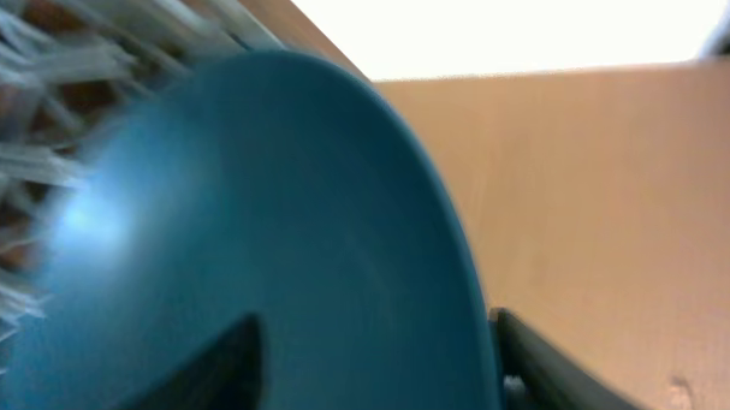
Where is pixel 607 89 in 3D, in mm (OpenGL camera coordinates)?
(249, 118, -392)

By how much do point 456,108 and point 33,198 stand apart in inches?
15.82

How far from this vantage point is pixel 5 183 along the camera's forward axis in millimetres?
205

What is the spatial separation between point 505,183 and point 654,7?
0.192 metres

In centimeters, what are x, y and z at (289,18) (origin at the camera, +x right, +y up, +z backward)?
(-7.6, 18.7, -38.8)

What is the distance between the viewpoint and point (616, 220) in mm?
361

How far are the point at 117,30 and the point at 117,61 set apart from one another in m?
0.018

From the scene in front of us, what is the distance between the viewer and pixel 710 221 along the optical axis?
0.330m

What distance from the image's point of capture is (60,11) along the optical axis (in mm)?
202

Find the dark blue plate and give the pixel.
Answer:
[253, 226]

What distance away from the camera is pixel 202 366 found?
69 millimetres

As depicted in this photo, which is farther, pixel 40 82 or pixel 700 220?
pixel 700 220

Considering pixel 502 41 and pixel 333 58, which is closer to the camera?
pixel 502 41

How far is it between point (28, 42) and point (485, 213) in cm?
38.7

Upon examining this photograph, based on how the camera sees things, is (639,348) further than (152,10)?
Yes

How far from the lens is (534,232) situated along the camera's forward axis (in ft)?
1.287

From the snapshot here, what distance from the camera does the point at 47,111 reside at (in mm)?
216

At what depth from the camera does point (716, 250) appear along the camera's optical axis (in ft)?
1.063
